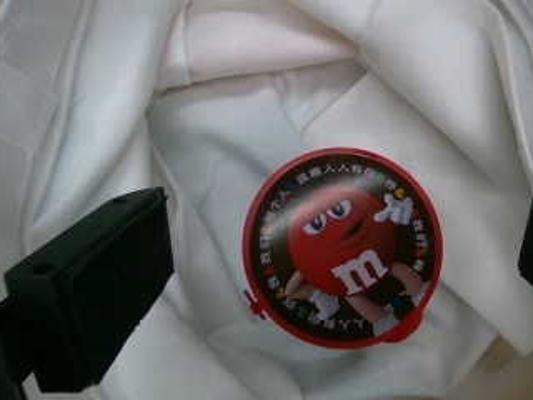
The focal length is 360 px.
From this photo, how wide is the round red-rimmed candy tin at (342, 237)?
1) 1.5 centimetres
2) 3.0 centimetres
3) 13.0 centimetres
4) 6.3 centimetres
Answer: 4
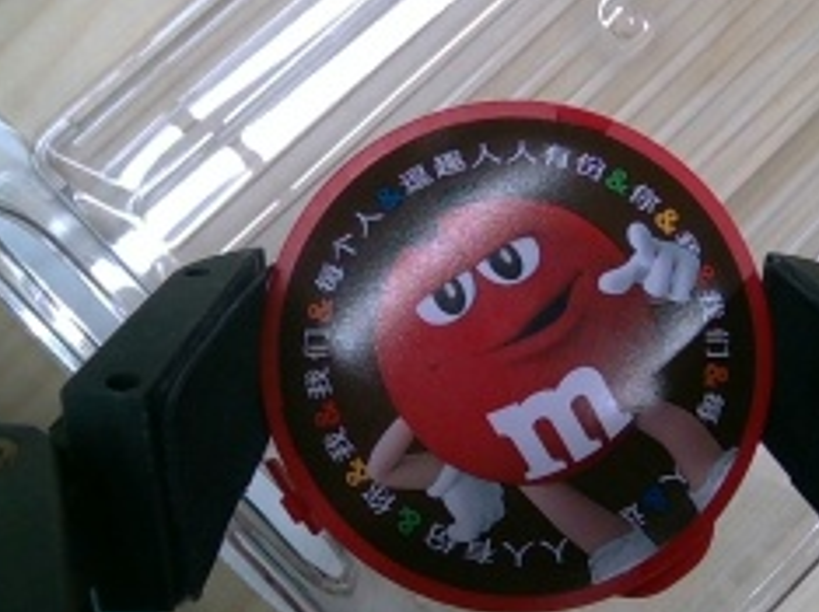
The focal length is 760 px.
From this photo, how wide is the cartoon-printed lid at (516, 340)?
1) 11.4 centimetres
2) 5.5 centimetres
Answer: 2
